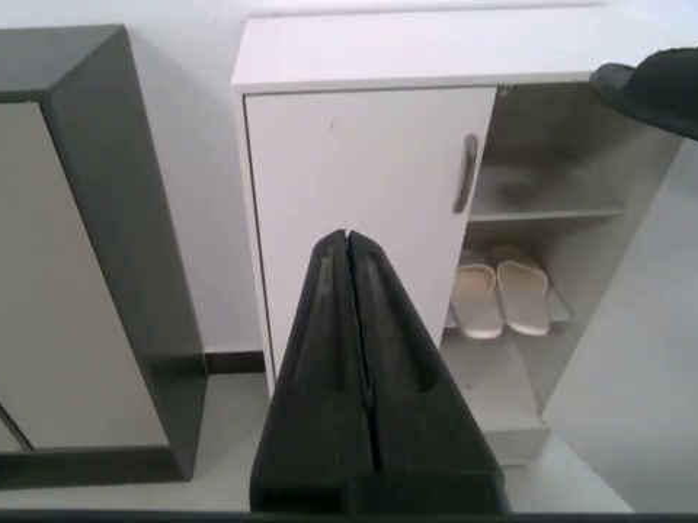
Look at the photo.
depth to the point at (493, 429) = 95.5 cm
the point at (556, 37) distance to camera = 61.7 cm
the point at (473, 278) camera depth = 90.9 cm
distance the point at (454, 74) to the point at (423, 118) = 5.2 cm
depth of the point at (423, 118) = 53.5 cm
the point at (218, 61) ↔ the point at (556, 37) distance = 47.7 cm
the point at (218, 61) or the point at (454, 74) farther away = the point at (218, 61)
depth of the point at (182, 98) = 78.0 cm
